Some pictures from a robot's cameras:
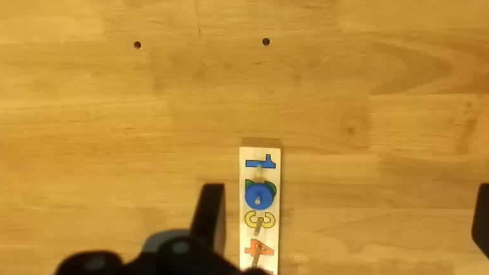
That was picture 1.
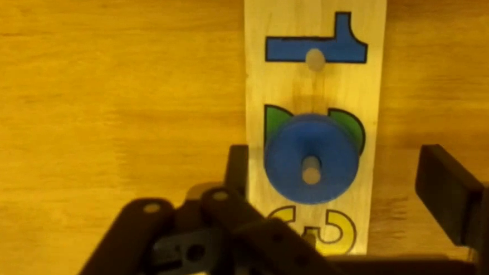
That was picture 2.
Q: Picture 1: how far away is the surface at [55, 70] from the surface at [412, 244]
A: That's roughly 522 mm.
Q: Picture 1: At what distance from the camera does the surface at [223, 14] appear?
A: Close to 561 mm.
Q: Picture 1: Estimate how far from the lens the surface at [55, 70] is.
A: It's roughly 624 mm from the lens.
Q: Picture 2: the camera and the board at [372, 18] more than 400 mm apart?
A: no
